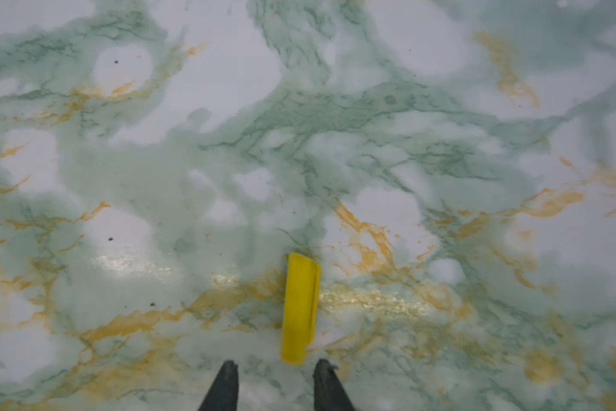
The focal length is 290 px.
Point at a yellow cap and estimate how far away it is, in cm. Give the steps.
Position in the image: (304, 270)
Edges: (284, 308), (316, 310)
Size in pixels = sqrt((316 - 284)^2 + (310 - 308)^2) = 32 px
True size ≈ 1.4 cm
Depth = focal length * true size / size in pixels = 290 * 1.4 / 32 = 12.7 cm
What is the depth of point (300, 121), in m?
0.13
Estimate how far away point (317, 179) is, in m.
0.13
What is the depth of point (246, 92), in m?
0.13
